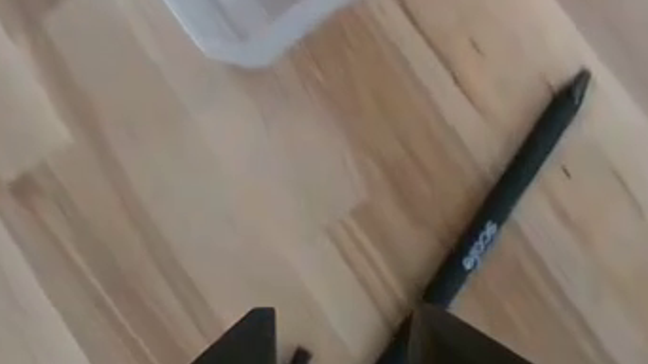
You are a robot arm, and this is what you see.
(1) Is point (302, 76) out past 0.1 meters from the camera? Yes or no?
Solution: yes
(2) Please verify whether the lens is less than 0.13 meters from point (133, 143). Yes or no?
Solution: no
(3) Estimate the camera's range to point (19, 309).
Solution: 0.234 meters
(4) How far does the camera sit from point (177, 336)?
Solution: 0.229 meters
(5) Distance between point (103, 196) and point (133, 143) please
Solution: 0.024 meters
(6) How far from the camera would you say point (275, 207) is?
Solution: 0.231 meters
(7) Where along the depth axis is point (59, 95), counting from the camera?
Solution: 0.243 meters
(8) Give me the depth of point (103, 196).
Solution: 0.237 meters
